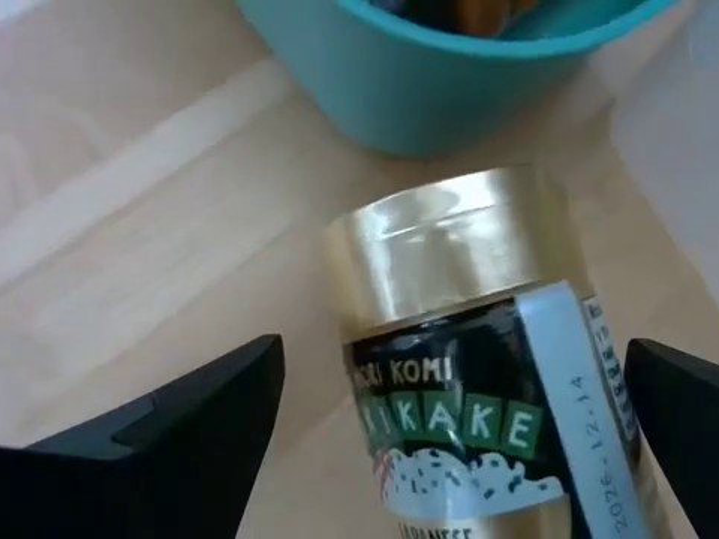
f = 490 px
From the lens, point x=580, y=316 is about 3.2 in away.
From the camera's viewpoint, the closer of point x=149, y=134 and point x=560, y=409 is point x=560, y=409.
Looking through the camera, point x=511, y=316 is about 3.1 in away.
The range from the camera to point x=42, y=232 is 5.4 in.
